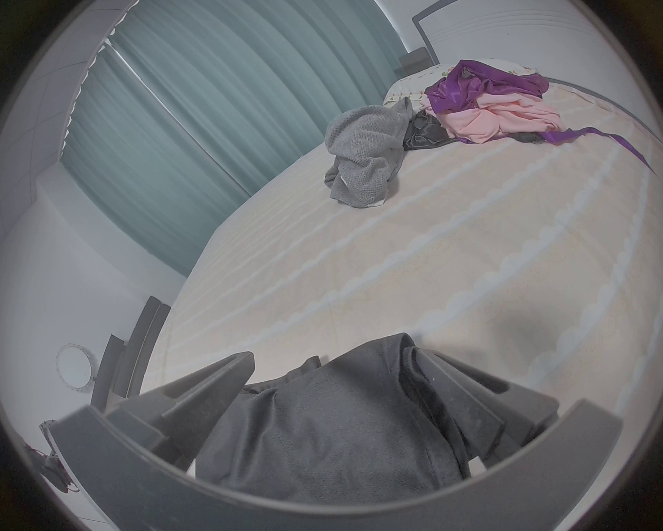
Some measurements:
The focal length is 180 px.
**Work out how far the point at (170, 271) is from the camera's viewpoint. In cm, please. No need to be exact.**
Approximately 186 cm.

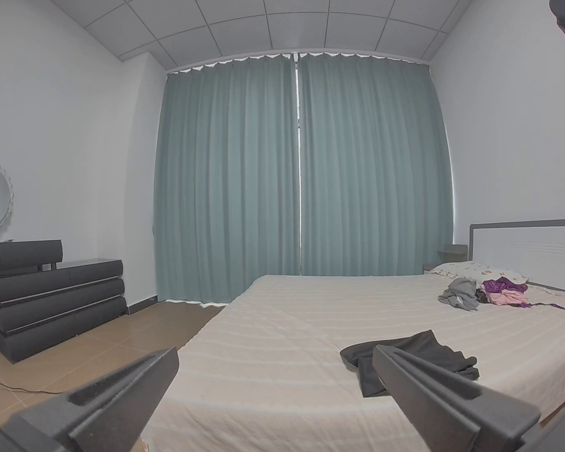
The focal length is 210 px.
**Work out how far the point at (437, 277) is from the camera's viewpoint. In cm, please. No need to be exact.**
Approximately 145 cm.

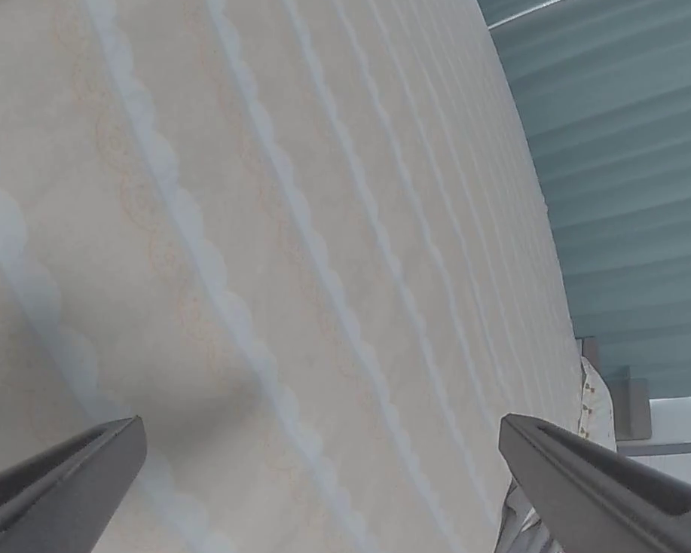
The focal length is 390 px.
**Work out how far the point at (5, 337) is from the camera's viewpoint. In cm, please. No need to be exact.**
Approximately 11 cm.

